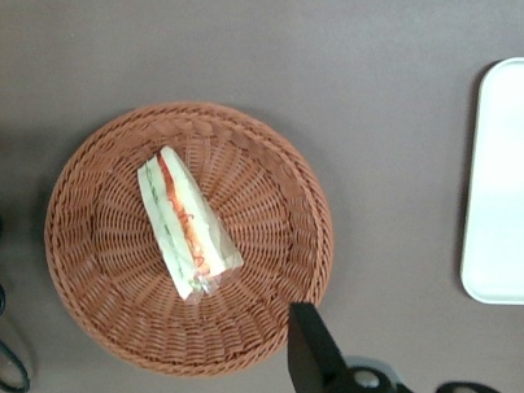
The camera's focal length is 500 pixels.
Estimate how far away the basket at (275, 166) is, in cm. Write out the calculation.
True span ≈ 29.1 cm
Edge pixels: (101, 344), (275, 131)
Span in pixels = √((275 - 101)² + (344 - 131)²) = 275 px
Depth = focal length · true span / span in pixels = 500 · 29.1 / 275 = 52.9 cm
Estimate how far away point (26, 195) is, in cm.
56.6
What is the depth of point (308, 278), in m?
0.51
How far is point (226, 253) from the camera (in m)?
0.47
